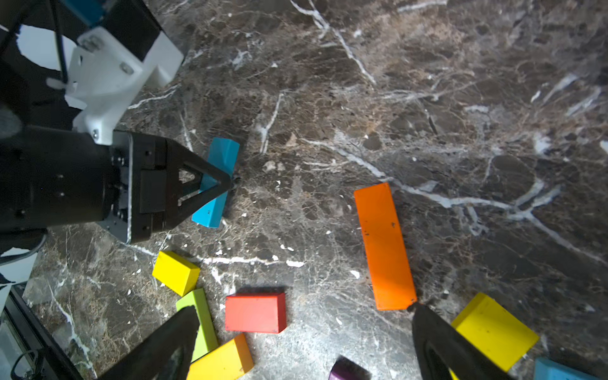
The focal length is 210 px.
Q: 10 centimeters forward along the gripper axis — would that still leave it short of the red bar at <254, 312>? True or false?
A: False
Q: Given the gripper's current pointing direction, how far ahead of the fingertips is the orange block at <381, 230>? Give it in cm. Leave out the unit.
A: 8
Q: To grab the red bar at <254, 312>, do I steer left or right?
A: left
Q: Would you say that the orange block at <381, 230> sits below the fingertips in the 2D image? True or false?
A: False
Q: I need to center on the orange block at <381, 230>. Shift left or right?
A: right
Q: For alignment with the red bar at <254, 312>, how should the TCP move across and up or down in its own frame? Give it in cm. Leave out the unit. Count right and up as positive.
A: [-4, -9]
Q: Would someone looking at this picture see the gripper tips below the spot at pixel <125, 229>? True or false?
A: True
